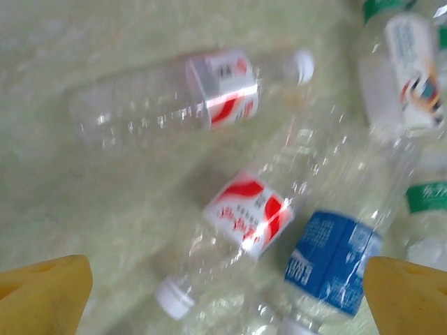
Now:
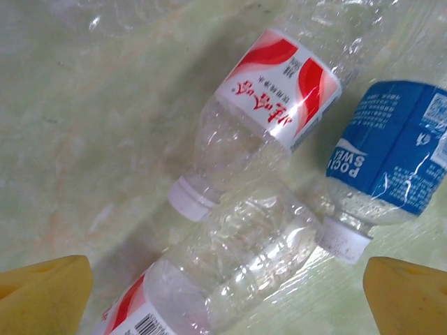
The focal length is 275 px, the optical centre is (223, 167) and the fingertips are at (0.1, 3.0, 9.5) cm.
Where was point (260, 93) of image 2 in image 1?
[238, 218]
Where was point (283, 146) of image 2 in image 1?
[253, 257]
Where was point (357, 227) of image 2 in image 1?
[309, 326]
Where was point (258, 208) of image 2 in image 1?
[228, 307]
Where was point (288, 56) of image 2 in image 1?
[258, 193]
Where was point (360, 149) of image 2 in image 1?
[309, 260]
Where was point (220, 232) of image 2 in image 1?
[195, 328]
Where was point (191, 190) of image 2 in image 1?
[177, 290]
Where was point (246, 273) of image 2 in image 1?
out of view
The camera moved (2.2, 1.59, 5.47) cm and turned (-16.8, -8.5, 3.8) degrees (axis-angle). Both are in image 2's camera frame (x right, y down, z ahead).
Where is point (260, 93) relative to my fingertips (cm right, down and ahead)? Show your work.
Match in image 1: (238, 218)
Lens distortion: small
Corrected for the turn = (238, 218) rotated by (16.8, 8.5, -3.8) degrees = (280, 134)
Disparity in y = 134 − 93 = 41 px
Pixels from centre = 134 − 167 = -33 px
Depth = (focal length × move down − pixels from centre × move ahead) ÷ disparity = (275 × 1.59 − (-33) × 5.47) ÷ 41 = (437.25 − (-180.51)) ÷ 41 = 617.76 ÷ 41 = 15.1 cm
Right of the camera = (x − centre x) × depth ÷ focal length = (260 − 223) × 15.1 ÷ 275 = 2.0 cm
Down from the camera = (y − centre y) × depth ÷ focal length = (93 − 167) × 15.1 ÷ 275 = -4.1 cm
Offset = (right, down, depth) − fingertips = (2.0, -4.1, 15.1) − (0.1, 3.0, 9.5) = (1.9, -7.1, 5.6) cm
Between the fingers? no
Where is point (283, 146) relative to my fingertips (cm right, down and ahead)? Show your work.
Match in image 1: (253, 257)
Lens distortion: small
Corrected for the turn = (253, 257) rotated by (16.8, 8.5, -3.8) degrees = (296, 171)
Disparity in y = 171 − 146 = 25 px
Pixels from centre = 171 − 167 = 4 px
Depth = (focal length × move down − pixels from centre × move ahead) ÷ disparity = (275 × 1.59 − 4 × 5.47) ÷ 25 = (437.25 − 21.88) ÷ 25 = 415.37 ÷ 25 = 16.6 cm
Right of the camera = (x − centre x) × depth ÷ focal length = (283 − 223) × 16.6 ÷ 275 = 3.6 cm
Down from the camera = (y − centre y) × depth ÷ focal length = (146 − 167) × 16.6 ÷ 275 = -1.3 cm
Offset = (right, down, depth) − fingertips = (3.6, -1.3, 16.6) − (0.1, 3.0, 9.5) = (3.5, -4.3, 7.1) cm
Between the fingers? no
